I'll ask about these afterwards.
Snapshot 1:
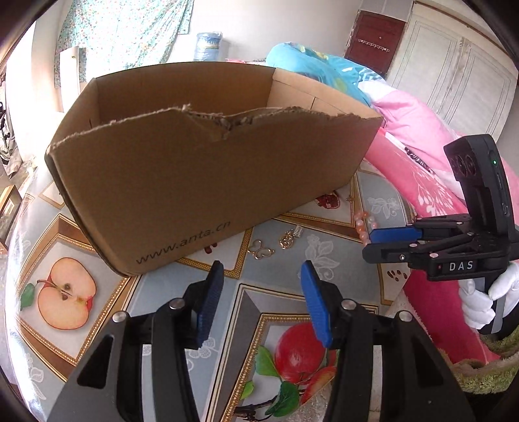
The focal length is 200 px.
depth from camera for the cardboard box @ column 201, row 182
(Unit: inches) That's 4 in.
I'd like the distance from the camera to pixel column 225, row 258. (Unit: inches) It's roughly 6 in from the lens.
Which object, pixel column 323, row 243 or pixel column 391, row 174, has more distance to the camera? I think pixel column 391, row 174.
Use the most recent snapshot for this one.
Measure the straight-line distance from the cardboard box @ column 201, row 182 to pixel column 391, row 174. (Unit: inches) It's about 12 in.
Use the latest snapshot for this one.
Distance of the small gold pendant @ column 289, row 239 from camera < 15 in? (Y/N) Y
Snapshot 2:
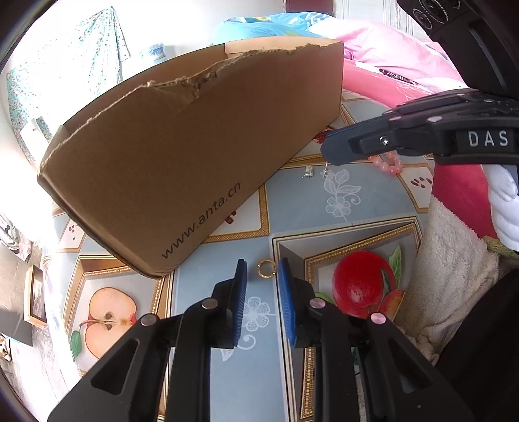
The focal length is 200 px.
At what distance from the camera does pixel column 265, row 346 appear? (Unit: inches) 4 in.
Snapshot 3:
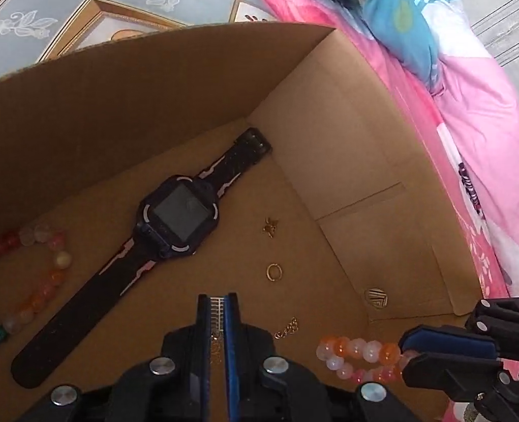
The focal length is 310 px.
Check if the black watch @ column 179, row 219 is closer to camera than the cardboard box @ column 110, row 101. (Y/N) N
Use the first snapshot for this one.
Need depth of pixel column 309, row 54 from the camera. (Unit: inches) About 18 in.
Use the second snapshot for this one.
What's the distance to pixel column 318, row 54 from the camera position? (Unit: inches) Pixel column 318, row 54 sits about 5 in away.
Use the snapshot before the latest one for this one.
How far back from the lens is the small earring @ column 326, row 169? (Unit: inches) 6 in.
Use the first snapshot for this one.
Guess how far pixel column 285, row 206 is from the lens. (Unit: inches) About 7 in.
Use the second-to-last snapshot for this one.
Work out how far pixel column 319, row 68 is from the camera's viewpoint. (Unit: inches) The camera is 5 in from pixel column 319, row 68.
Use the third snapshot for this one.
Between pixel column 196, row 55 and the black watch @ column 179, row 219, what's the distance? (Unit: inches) That's roughly 3 in.
